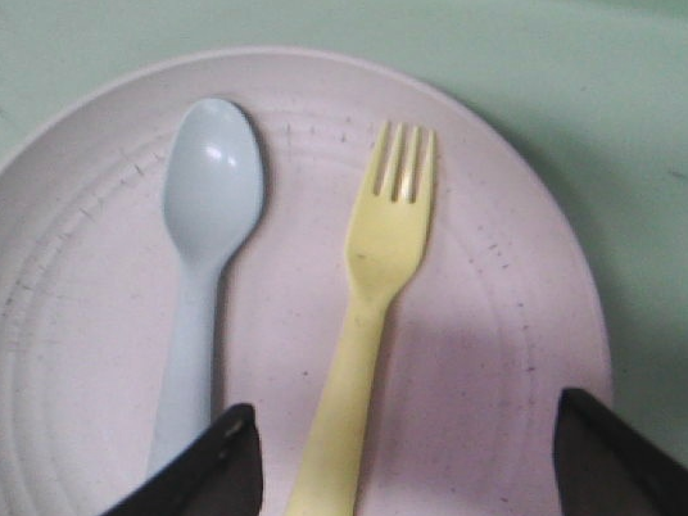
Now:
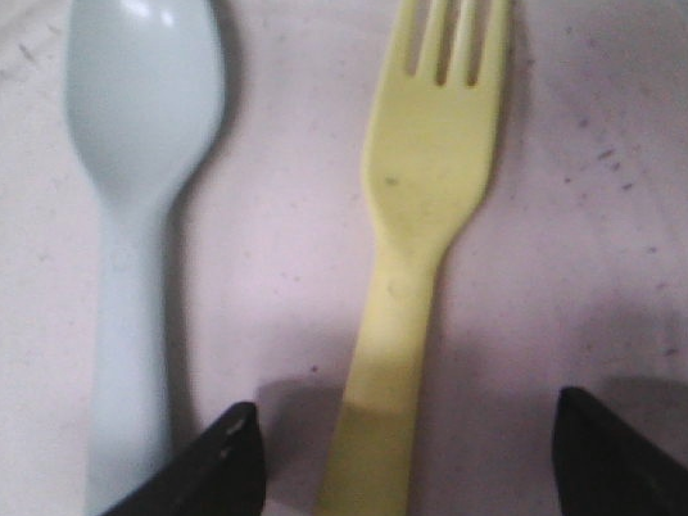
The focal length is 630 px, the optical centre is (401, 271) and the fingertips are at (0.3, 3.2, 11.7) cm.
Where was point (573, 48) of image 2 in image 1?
[472, 184]
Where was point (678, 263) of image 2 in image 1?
[534, 313]
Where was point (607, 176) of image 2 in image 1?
[494, 259]
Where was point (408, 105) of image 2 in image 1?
[374, 212]
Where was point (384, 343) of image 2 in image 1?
[351, 356]
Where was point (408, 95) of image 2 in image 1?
[374, 206]
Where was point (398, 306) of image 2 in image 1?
[361, 333]
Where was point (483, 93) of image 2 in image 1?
[419, 207]
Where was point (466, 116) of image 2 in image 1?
[409, 219]
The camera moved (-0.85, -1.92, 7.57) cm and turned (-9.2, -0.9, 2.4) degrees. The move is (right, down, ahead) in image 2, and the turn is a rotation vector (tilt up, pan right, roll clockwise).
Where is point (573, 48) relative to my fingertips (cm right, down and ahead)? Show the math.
In image 1: (472, 184)
Lens distortion: small
With the camera's turn undone = (472, 184) rotated by (9.2, 0.9, -2.4) degrees = (479, 74)
Shift in x = 479 - 573 = -94 px
Pixels from centre = 479 - 401 = 78 px
Depth = (focal length × move right - pixels from centre × move ahead) / shift = (630 × (-0.85) - 78 × 7.57) / (-94) = (-535.5 - 590.46) / (-94) = -1125.96 / (-94) = 12.0 cm
Right of the camera = (x - centre x) × depth / focal length = (573 - 401) × 12.0 / 630 = 3.3 cm
Down from the camera = (y - centre y) × depth / focal length = (48 - 271) × 12.0 / 630 = -4.2 cm
Offset = (right, down, depth) - fingertips = (3.3, -4.2, 12.0) - (0.3, 3.2, 11.7) = (3.0, -7.4, 0.3) cm
Between the fingers? no
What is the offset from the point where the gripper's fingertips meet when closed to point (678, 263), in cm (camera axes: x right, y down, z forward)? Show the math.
In image 1: (534, 313)
Lens distortion: small
With the camera's turn undone = (534, 313) rotated by (9.2, 0.9, -2.4) degrees = (544, 206)
Shift in x = 544 - 678 = -134 px
Pixels from centre = 544 - 401 = 143 px
Depth = (focal length × move right - pixels from centre × move ahead) / shift = (630 × (-0.85) - 143 × 7.57) / (-134) = (-535.5 - 1082.51) / (-134) = -1618.01 / (-134) = 12.1 cm
Right of the camera = (x - centre x) × depth / focal length = (678 - 401) × 12.1 / 630 = 5.3 cm
Down from the camera = (y - centre y) × depth / focal length = (263 - 271) × 12.1 / 630 = -0.2 cm
Offset = (right, down, depth) - fingertips = (5.3, -0.2, 12.1) - (0.3, 3.2, 11.7) = (5.0, -3.4, 0.4) cm
Between the fingers? no
